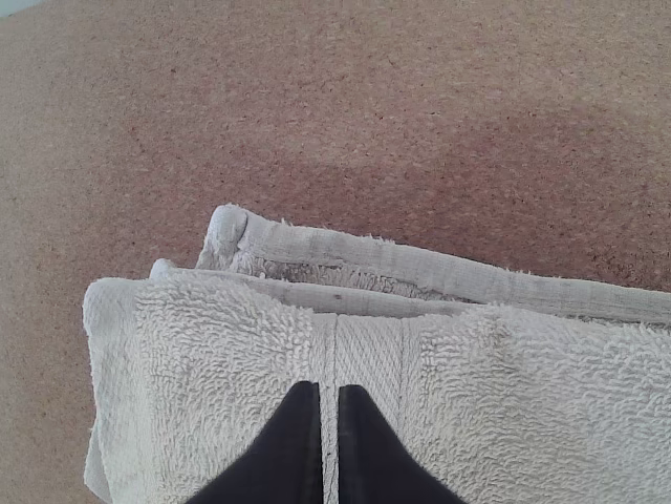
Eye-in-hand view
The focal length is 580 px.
The direct distance between the point at x=24, y=224 and the towel seen at x=232, y=368 works out to 0.14m.
Of the point at x=181, y=165 and the towel seen at x=232, y=368, the one sitting further away is the point at x=181, y=165.
The depth of the point at x=440, y=407 is 0.13m.
Taking depth into account, the point at x=641, y=316 and the point at x=181, y=165 are 0.16m apart.
The depth of the point at x=24, y=224 is 0.22m.
The z-distance from the camera to the point at x=419, y=254 is 0.16m.
